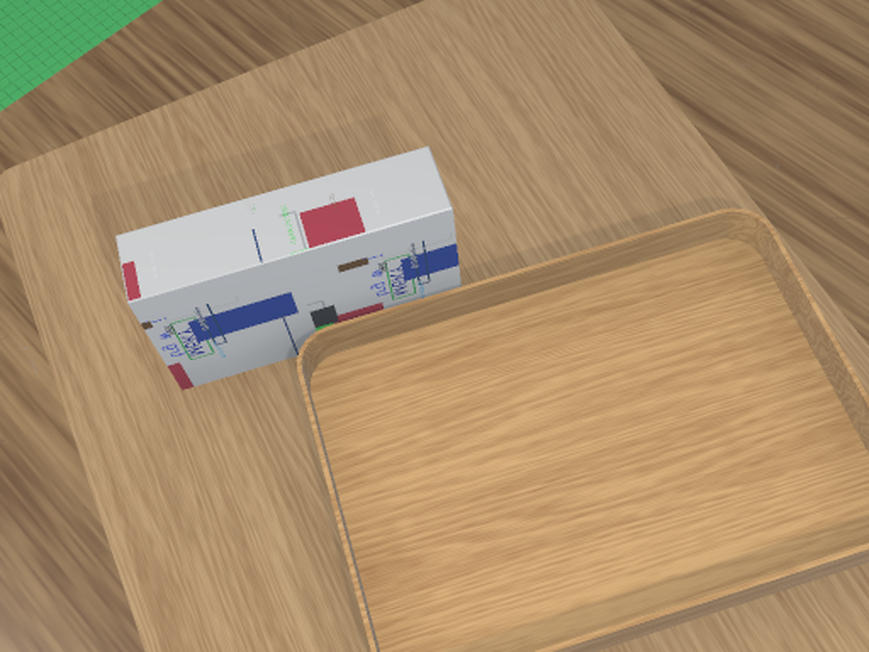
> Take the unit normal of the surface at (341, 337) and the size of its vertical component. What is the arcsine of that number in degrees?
0
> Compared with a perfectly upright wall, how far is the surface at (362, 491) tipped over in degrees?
90
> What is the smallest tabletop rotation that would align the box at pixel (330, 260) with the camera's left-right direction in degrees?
17
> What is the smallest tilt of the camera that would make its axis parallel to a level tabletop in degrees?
60
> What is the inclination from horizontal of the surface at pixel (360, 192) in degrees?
0
